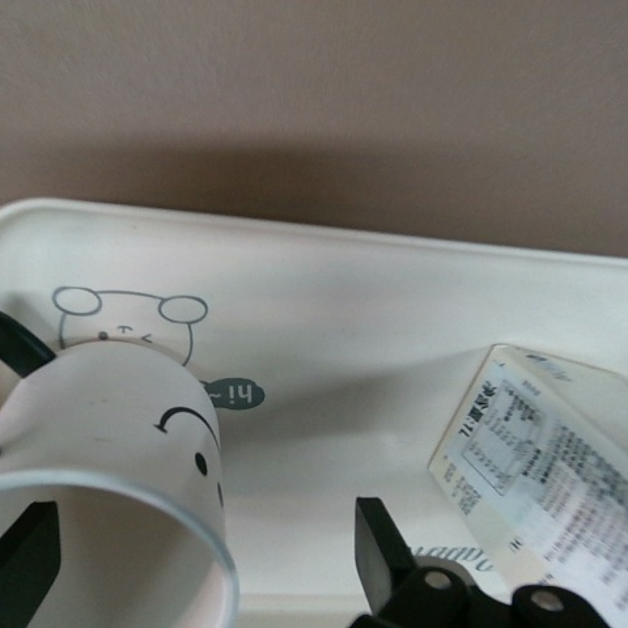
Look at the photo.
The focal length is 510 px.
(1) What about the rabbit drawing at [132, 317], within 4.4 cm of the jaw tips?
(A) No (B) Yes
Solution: (A) No
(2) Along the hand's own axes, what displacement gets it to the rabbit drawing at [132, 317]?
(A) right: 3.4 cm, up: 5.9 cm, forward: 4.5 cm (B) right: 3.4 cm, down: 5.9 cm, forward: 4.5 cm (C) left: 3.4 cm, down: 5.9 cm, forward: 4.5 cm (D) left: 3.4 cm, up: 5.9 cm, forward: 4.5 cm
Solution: (D) left: 3.4 cm, up: 5.9 cm, forward: 4.5 cm
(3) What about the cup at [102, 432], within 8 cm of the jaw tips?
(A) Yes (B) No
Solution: (A) Yes
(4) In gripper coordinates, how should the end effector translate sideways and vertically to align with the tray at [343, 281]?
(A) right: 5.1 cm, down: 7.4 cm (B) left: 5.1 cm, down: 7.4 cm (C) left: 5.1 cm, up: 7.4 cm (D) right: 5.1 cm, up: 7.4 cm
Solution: (D) right: 5.1 cm, up: 7.4 cm
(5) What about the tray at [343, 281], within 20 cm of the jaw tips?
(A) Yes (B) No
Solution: (A) Yes
